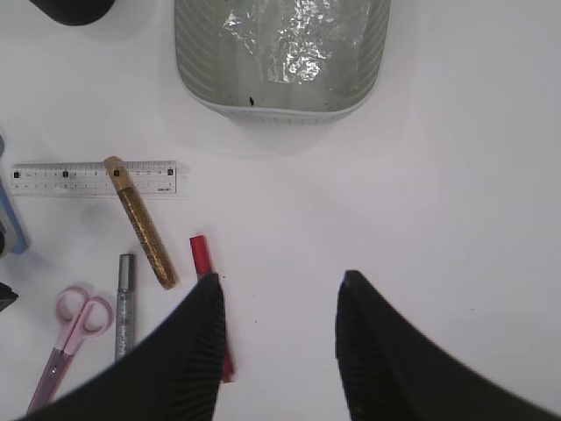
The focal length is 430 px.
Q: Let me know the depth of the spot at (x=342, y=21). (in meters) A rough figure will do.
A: Approx. 0.37 m.
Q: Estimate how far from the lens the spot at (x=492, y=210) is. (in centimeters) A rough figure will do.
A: Approx. 38 cm.
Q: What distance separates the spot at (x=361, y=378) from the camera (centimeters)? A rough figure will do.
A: Approx. 9 cm.
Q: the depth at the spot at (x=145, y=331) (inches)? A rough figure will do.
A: Approx. 15 in.
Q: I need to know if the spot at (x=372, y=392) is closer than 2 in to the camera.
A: No.
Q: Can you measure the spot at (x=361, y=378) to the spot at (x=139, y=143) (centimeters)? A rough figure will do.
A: Approx. 35 cm.
